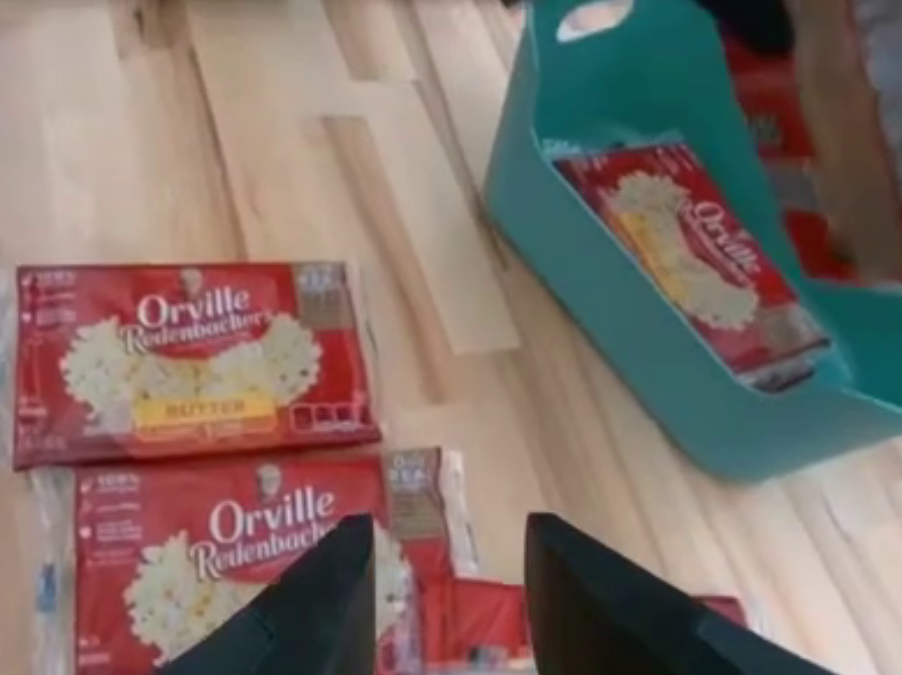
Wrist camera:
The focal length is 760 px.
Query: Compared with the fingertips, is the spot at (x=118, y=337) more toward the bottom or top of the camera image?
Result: The spot at (x=118, y=337) is closer to the top edge than the fingertips.
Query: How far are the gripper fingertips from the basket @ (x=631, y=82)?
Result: 17.3 in in a straight line.
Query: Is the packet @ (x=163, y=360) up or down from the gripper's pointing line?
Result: It's down.
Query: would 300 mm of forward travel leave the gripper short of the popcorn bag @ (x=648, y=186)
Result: Yes
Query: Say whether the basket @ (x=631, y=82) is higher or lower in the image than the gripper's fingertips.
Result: The basket @ (x=631, y=82) is higher in the image.
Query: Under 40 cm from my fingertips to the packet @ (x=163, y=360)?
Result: Yes
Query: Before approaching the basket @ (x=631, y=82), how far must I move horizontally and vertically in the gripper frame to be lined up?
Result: Move the gripper 5.5 in to the right and 3.3 in up.
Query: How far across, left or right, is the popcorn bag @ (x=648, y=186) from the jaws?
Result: Approximately 5.5 in to the right.
